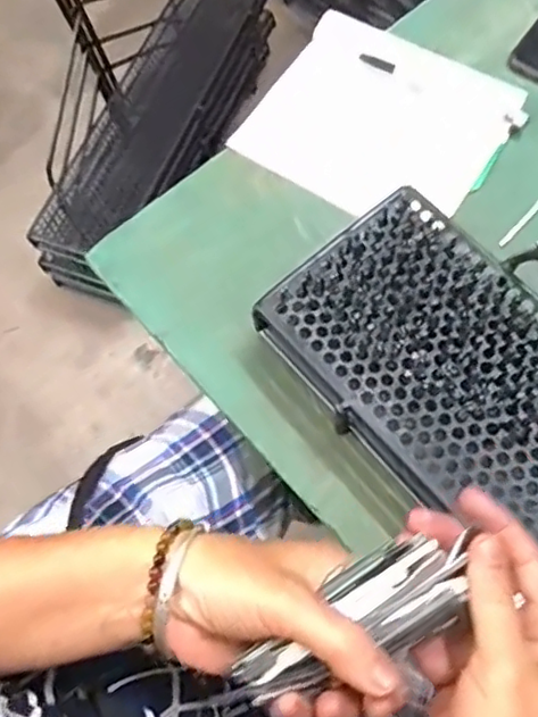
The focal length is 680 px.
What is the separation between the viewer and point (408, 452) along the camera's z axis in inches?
15.89

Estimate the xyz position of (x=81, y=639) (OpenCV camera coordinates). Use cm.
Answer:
(-8.4, 12.7, 32.2)

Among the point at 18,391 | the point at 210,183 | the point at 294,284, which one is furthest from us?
the point at 18,391

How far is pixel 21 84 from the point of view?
1.705 metres

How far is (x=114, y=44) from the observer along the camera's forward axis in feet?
3.720

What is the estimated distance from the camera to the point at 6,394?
48.22 inches

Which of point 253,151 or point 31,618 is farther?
point 253,151

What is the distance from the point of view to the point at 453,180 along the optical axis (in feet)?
1.792

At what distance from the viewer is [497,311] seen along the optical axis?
42.4cm

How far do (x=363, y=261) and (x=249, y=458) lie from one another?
194 mm

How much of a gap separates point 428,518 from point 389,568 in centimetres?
3.1

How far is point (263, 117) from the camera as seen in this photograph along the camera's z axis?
1.928 ft

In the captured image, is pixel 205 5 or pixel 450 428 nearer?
pixel 450 428

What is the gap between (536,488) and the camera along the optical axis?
38.9 cm

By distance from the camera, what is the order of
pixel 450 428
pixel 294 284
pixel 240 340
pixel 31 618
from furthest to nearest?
pixel 240 340
pixel 294 284
pixel 450 428
pixel 31 618

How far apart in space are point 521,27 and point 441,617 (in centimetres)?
53.1

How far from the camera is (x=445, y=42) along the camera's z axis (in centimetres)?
59.2

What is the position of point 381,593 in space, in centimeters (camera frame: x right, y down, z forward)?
(5.1, 10.7, 30.7)

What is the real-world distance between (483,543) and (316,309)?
0.190 meters

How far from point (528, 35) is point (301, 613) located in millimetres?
545

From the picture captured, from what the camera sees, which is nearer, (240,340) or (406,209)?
(406,209)

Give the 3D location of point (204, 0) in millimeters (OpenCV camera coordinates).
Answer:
(-119, -664, 1247)

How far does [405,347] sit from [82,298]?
912 millimetres
